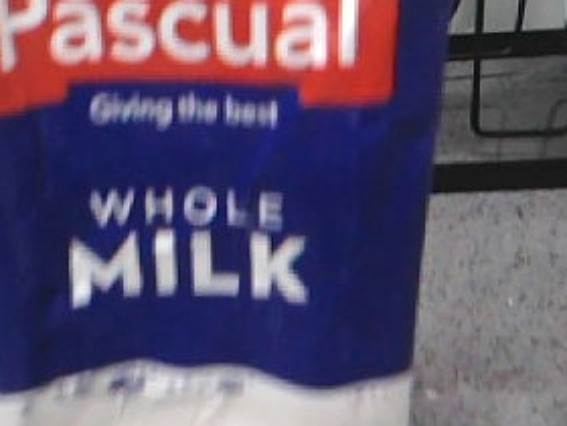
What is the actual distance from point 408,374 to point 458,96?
347 mm

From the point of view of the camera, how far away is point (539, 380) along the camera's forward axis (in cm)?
32.5

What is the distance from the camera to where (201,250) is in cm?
14.4

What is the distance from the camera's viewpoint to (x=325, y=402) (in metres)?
0.156

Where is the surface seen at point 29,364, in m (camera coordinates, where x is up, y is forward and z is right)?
(-0.023, 0.149, -0.039)

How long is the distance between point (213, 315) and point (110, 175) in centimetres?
2.7

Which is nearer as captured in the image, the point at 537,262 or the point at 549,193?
the point at 537,262

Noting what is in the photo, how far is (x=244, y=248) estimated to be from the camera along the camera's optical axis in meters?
0.144

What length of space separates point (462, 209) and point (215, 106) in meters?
0.290

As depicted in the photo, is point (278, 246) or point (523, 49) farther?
point (523, 49)

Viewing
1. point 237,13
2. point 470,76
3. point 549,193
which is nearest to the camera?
point 237,13

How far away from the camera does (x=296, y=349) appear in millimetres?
152

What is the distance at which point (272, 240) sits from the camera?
0.143 meters

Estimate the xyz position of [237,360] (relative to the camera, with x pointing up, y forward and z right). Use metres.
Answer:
(-0.023, 0.153, -0.007)

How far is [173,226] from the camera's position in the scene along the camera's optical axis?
14.2cm

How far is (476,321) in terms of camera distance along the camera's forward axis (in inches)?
13.82

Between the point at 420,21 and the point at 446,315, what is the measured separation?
233 mm

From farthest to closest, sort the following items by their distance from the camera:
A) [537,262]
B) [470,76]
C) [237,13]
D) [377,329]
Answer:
1. [470,76]
2. [537,262]
3. [377,329]
4. [237,13]

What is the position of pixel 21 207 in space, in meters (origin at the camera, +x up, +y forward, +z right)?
(0.001, 0.138, -0.037)

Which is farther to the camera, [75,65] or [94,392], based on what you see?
[94,392]

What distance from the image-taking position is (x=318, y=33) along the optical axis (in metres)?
0.130
